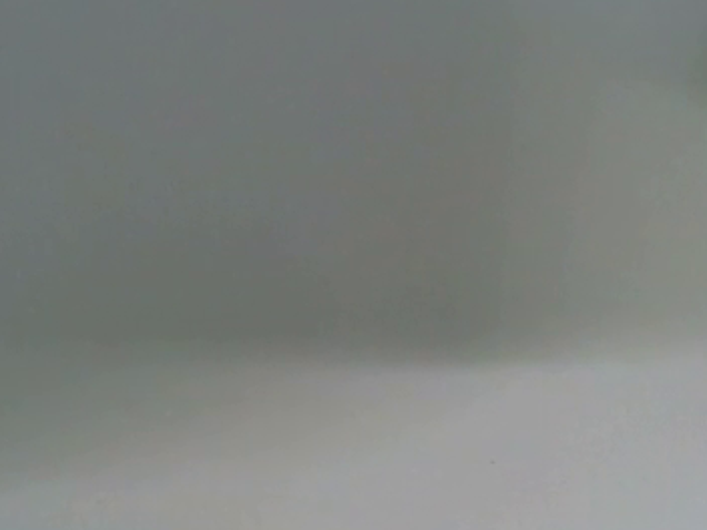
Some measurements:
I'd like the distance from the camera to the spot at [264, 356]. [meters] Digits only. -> 0.098
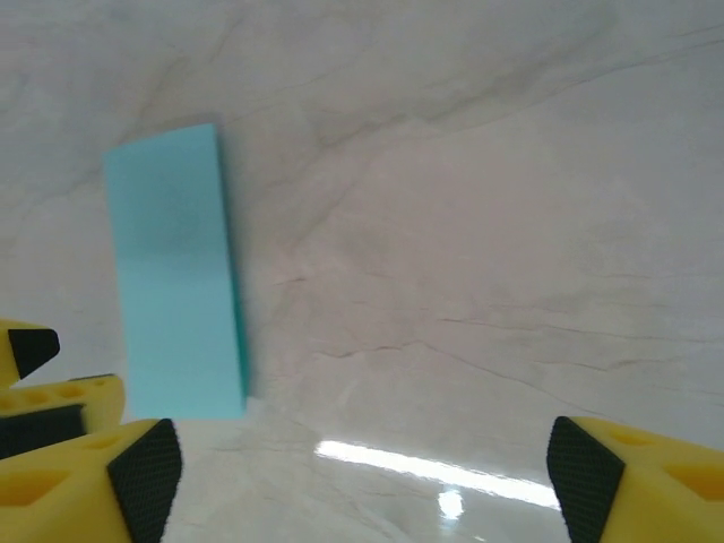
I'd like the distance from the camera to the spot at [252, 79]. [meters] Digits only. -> 0.285
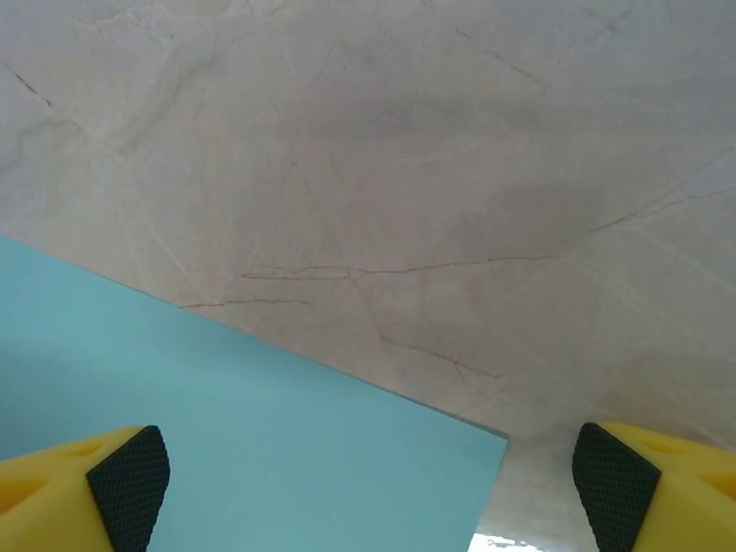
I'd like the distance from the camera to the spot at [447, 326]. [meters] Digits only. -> 0.100
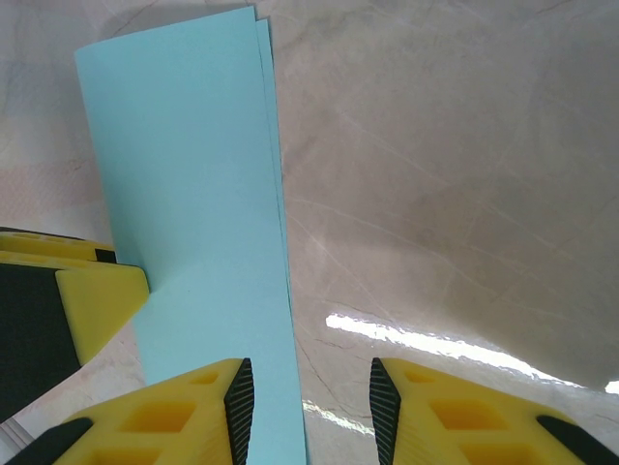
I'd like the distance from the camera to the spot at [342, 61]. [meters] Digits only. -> 0.100
